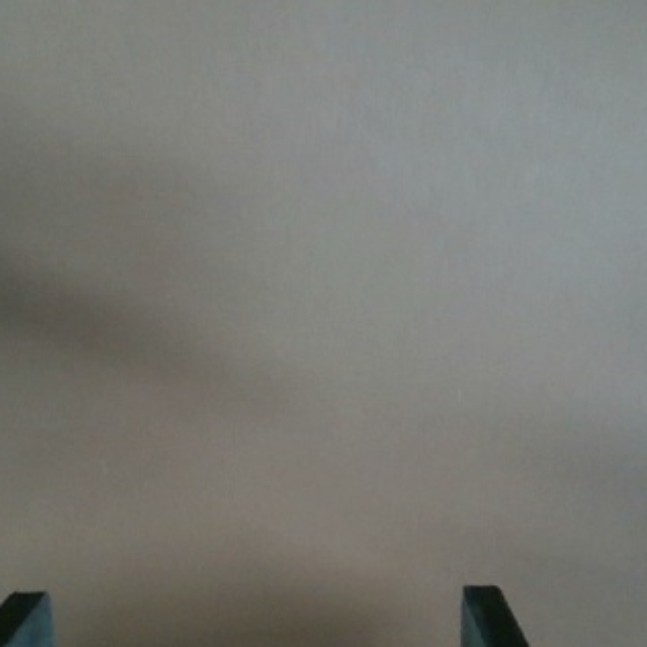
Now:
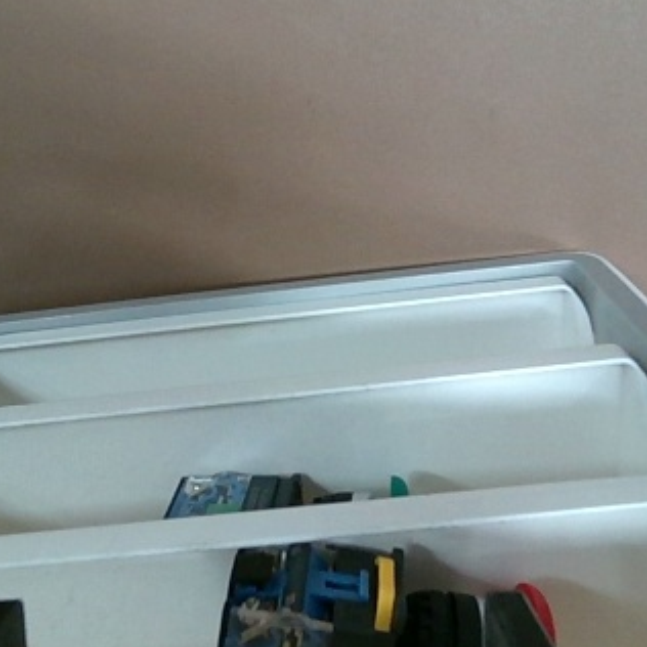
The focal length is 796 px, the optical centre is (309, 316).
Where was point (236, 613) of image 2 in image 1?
out of view
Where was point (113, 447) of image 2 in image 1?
out of view
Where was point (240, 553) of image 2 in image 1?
out of view
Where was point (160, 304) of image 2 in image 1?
out of view
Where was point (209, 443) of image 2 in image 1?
out of view
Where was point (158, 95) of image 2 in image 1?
out of view
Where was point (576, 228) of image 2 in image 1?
out of view
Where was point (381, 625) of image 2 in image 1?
out of view
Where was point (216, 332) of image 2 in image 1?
out of view
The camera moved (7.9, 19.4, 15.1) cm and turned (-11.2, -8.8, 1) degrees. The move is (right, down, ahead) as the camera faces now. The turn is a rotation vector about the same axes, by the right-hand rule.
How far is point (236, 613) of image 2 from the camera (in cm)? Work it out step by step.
Same point in image 1: out of view, so can't triangulate
Estimated depth ~ 17.6 cm
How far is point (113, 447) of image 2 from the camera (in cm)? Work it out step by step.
Same point in image 1: out of view, so can't triangulate
Estimated depth ~ 26.2 cm
